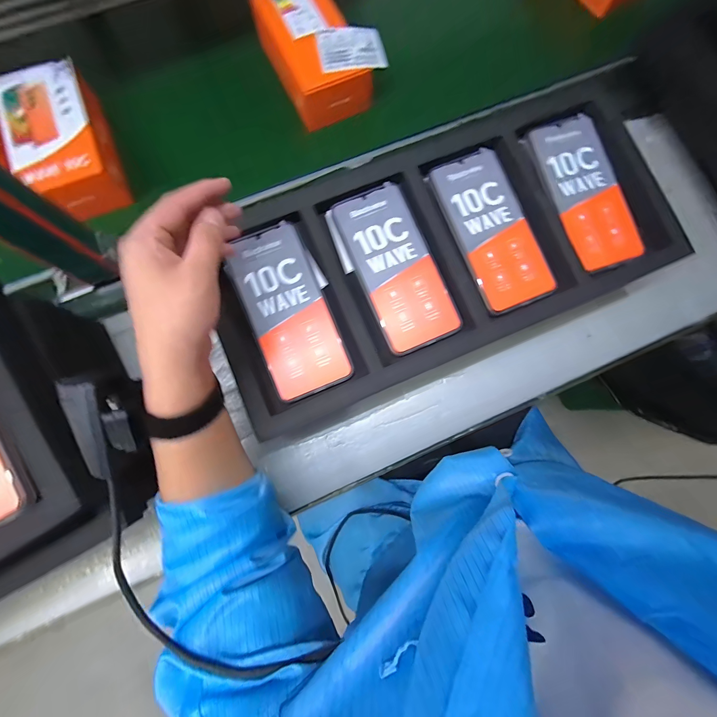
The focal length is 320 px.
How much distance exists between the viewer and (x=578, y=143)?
36.2cm

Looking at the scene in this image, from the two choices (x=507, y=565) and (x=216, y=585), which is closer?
(x=507, y=565)

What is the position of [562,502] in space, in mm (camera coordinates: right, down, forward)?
(171, 121, 271)

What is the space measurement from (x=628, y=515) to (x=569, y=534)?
0.142ft

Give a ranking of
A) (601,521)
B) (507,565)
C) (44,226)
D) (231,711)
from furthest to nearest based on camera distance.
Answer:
(44,226) > (601,521) > (231,711) > (507,565)

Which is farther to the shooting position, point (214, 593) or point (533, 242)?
point (533, 242)

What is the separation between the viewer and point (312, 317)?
0.32 meters

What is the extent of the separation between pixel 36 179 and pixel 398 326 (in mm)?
459

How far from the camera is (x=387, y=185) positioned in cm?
34.3

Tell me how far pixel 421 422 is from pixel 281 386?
0.616 ft

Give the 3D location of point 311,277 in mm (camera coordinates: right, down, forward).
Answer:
(-48, -82, 327)

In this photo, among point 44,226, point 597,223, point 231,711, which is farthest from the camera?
point 597,223

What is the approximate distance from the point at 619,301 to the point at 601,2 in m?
0.51

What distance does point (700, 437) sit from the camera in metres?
0.63

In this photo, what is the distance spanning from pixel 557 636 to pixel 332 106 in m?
0.59

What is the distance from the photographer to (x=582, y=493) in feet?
0.90

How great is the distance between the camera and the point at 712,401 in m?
0.59

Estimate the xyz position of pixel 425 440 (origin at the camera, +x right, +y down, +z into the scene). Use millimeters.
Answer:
(85, 104, 407)

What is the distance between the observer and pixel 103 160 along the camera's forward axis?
15.80 inches

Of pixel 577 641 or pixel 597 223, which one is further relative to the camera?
pixel 597 223

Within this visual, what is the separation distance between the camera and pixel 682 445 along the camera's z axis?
2.170ft

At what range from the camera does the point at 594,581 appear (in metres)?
0.22

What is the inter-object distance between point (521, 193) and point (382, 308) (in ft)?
0.66
